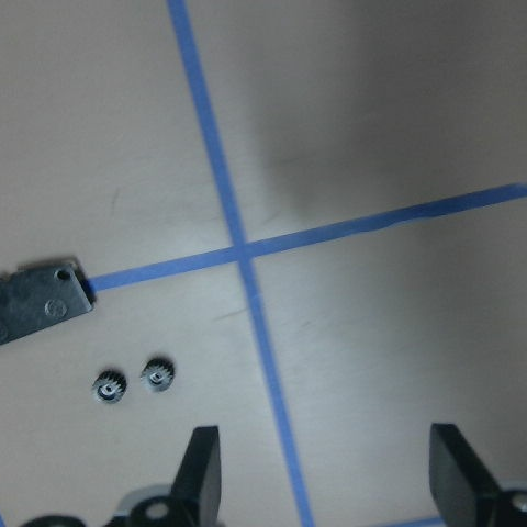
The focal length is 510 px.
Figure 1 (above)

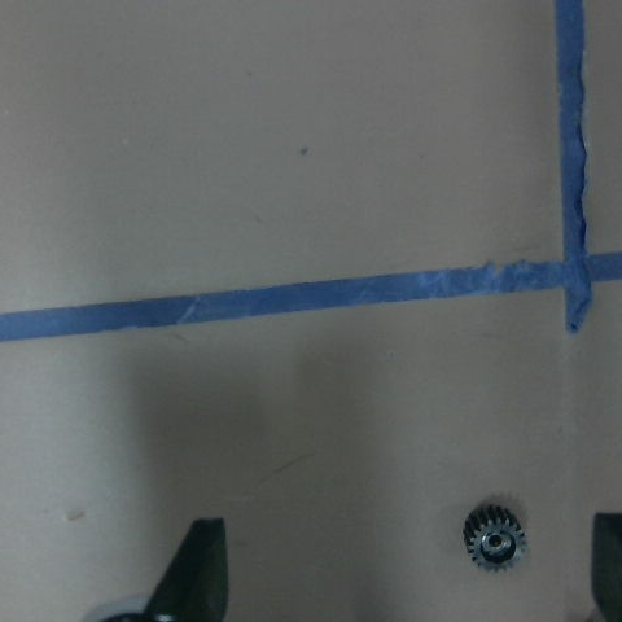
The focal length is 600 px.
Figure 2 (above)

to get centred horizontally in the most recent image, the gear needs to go left.
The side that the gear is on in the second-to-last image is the left.
